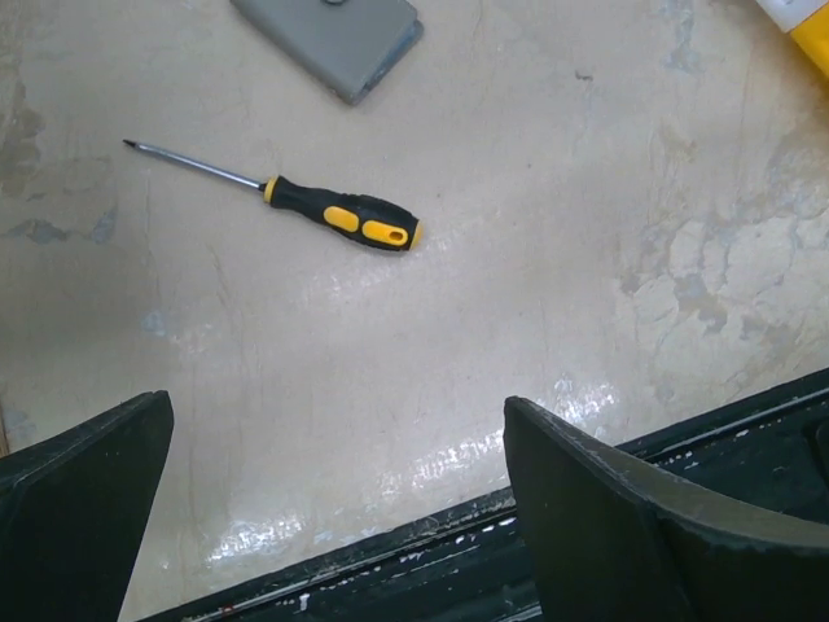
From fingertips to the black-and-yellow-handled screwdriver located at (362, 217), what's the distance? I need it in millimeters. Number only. 218
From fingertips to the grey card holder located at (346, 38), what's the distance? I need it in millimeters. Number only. 293
